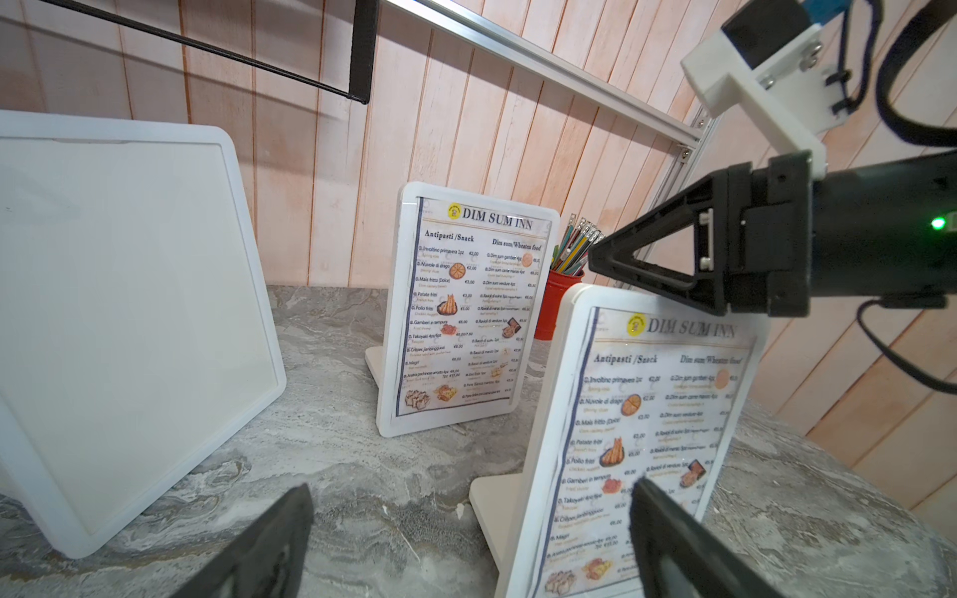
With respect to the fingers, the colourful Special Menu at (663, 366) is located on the right.
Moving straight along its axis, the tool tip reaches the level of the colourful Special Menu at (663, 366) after 10.1 cm.
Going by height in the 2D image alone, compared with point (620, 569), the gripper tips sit higher.
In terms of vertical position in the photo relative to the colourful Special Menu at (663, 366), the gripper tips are further down.
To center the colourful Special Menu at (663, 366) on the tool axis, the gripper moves 11.5 cm right and 3.2 cm down.
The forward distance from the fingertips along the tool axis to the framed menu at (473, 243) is 21.4 cm.
